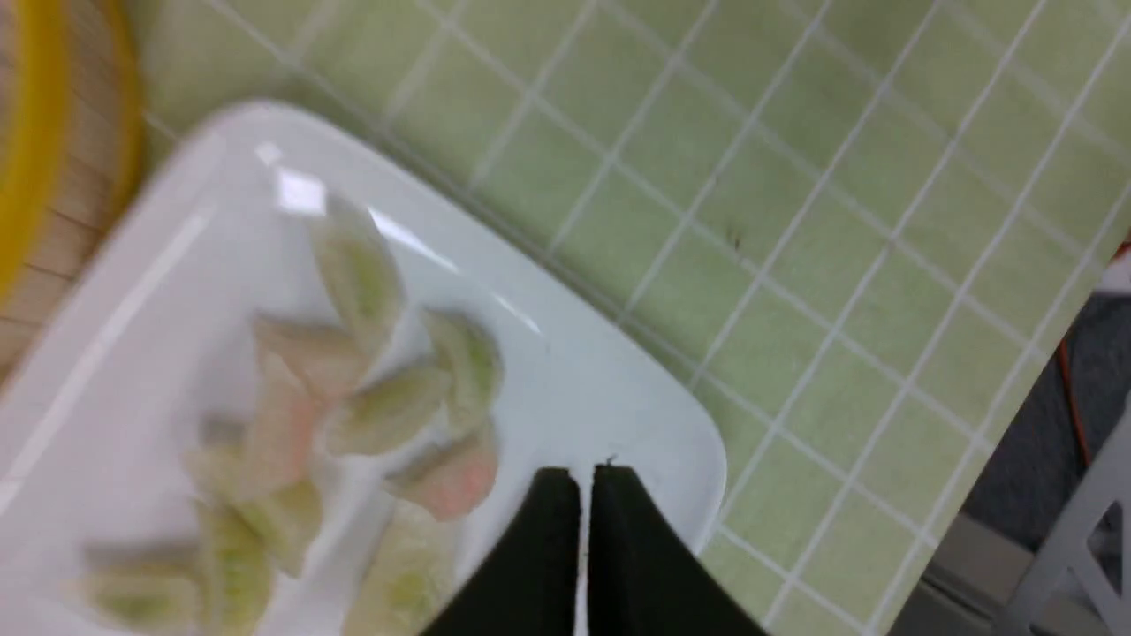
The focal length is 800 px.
Prompt: Does a 5 centimetres opening suffice to grasp the pale whitish dumpling located at 383,416 across its width? Yes or no?
Response: yes

Prompt: The pale whitish dumpling located at 383,416 length? Tell me briefly.
Response: 5.3 centimetres.

Prompt: Estimate depth: the pale whitish dumpling located at 383,416. Tell me briefly.
Response: 30.6 centimetres.

